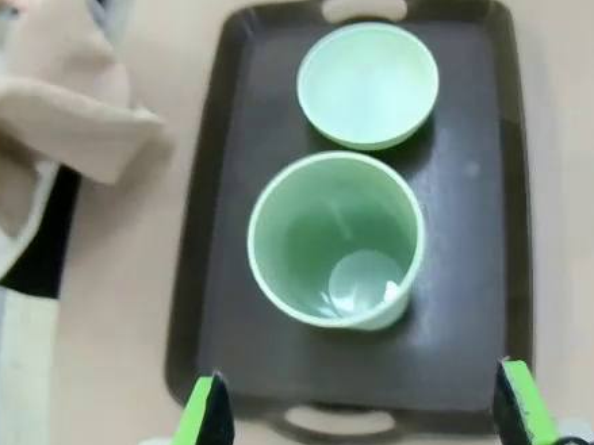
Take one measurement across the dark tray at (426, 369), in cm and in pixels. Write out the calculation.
True span ≈ 28.4 cm
Edges: (189, 192), (527, 234)
Span in the image = √((527 − 189)² + (234 − 192)²) = 341 px
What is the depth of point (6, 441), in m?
1.336
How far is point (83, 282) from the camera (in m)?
0.439
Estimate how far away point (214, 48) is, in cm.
49.3
